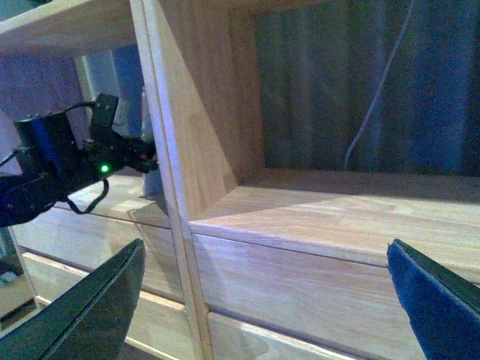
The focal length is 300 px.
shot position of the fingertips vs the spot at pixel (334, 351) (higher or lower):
Higher
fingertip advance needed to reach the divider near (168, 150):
31.3 cm
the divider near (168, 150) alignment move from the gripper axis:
Left by 11.0 cm and down by 10.1 cm
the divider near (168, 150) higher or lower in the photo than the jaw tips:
Higher
